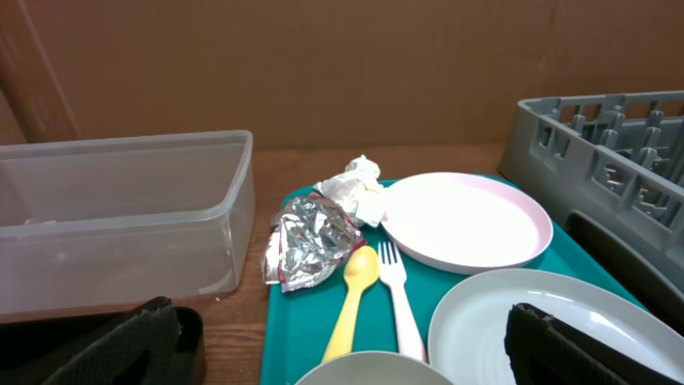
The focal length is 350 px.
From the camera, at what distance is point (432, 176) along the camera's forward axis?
1.499 ft

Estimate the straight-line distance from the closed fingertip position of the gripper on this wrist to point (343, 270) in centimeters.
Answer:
24.6

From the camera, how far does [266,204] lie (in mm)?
460

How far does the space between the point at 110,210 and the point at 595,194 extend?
1.823ft

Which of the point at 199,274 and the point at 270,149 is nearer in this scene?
the point at 199,274

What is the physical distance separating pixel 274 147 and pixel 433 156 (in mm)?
278

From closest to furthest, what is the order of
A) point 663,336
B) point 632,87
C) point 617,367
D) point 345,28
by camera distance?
point 617,367 < point 663,336 < point 345,28 < point 632,87

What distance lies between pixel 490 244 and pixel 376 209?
0.411ft

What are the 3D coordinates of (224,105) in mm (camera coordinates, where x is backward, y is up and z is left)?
(-584, 149, 200)

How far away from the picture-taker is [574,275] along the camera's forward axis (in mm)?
331

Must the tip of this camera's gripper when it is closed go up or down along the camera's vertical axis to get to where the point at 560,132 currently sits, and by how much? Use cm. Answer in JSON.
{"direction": "up", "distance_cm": 10.1}

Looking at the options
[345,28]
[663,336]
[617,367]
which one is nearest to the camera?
[617,367]

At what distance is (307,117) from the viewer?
0.596 meters

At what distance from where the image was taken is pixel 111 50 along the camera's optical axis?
538 millimetres

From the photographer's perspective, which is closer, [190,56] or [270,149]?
[190,56]

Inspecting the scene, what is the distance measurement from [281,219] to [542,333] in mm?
291

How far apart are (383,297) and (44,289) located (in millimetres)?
289

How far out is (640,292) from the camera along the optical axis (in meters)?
0.310

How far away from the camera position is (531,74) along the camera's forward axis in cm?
56.5

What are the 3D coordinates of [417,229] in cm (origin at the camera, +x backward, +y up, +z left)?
(-39.1, -4.0, -8.3)

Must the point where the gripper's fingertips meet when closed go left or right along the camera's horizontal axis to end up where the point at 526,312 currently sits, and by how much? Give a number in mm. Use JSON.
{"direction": "right", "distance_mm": 47}

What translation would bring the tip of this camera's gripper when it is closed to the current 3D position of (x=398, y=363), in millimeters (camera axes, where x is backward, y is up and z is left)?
(-114, -69, -34)

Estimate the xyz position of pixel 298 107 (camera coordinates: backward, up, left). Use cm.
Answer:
(-58.7, 14.5, 7.6)

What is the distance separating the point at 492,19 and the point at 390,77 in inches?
6.76

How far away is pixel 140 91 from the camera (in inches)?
22.46

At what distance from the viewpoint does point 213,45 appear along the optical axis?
1.754 ft

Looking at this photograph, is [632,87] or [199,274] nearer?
[199,274]
